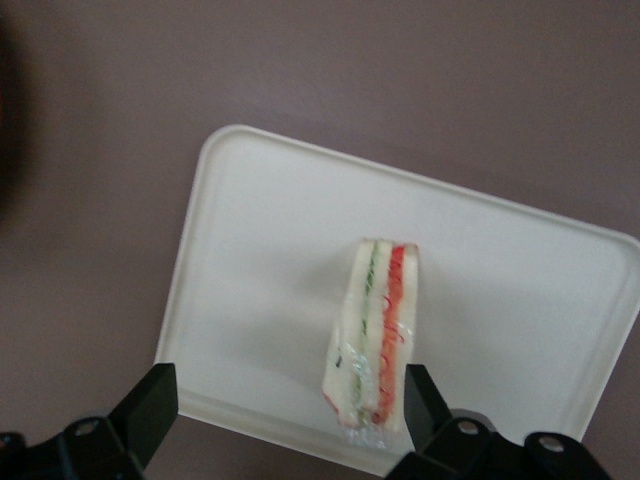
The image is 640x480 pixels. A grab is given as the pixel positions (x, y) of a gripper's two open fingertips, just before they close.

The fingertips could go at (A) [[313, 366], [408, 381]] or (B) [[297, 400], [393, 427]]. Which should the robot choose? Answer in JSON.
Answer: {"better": "A", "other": "off_balance"}

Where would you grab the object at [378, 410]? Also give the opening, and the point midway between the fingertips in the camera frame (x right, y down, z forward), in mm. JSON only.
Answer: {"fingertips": [[315, 346], [407, 358]], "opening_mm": 75, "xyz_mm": [32, 88, 320]}

